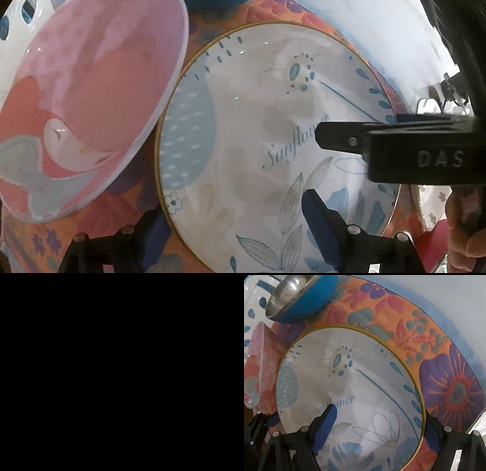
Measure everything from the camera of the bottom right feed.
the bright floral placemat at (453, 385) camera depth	0.10m
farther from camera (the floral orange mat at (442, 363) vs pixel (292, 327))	pixel (292, 327)
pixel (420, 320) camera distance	0.12m
